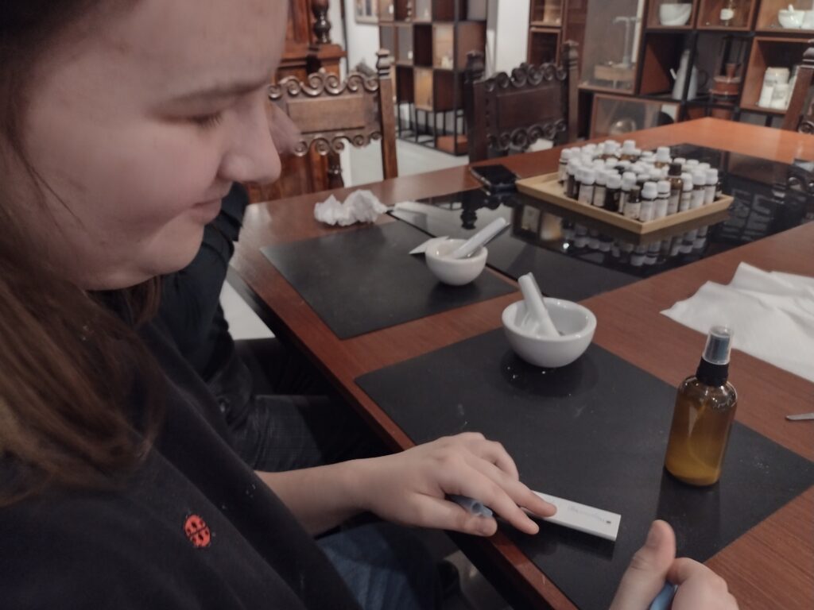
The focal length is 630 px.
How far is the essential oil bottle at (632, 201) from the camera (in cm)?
120.5
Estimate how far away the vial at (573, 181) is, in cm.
134.7
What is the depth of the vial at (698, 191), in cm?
124.7
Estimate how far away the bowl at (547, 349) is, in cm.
77.1
